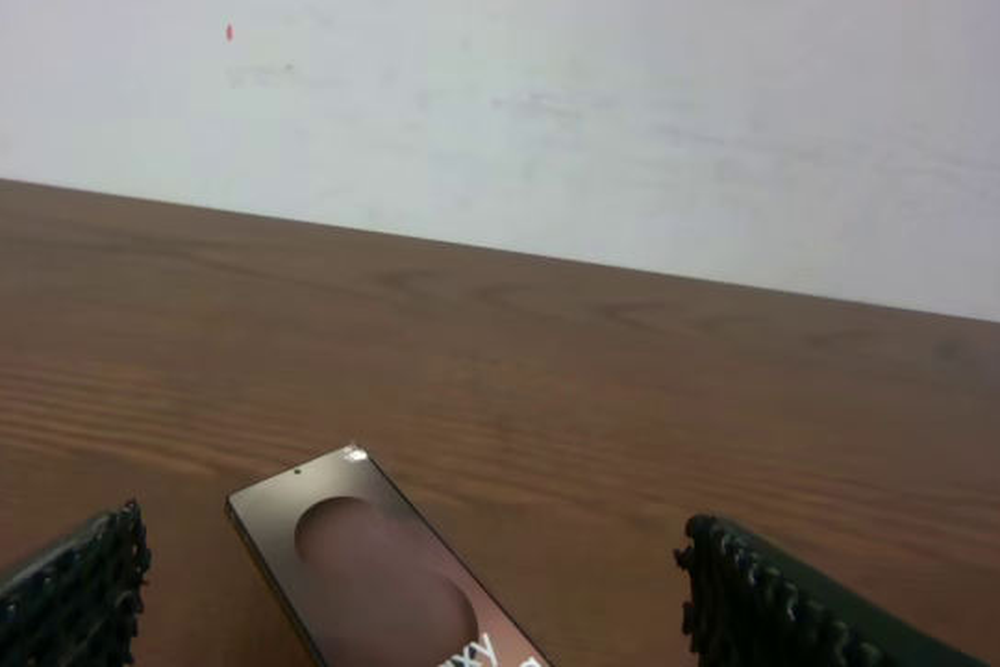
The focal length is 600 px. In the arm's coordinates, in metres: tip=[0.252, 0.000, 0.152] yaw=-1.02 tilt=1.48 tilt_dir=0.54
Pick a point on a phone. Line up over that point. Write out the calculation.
Phone: at (387, 604)
Going straight down, the gripper lands: below the image
Gap right in the image ≈ 0.004 m
Gap up in the image ≈ 0.096 m
Image right, in the arm's axes = (cos(yaw), sin(yaw)) = (cos(-1.02), sin(-1.02)) = (0.523, -0.852)
Image up, in the arm's axes = (-sin(yaw), cos(yaw)) = (0.852, 0.523)
Move = gap right · image right + gap up · image up = 0.004 · (0.523, -0.852) + 0.096 · (0.852, 0.523) = (0.084, 0.047) m
New position = tip + move = (0.252, 0.000) + (0.084, 0.047) = (0.336, 0.047) m
Length of the move = √(0.084² + 0.047²) = 0.096 m
Lined up to begin with (within 0.02 m)? 0.096 ≥ 0.02, so no
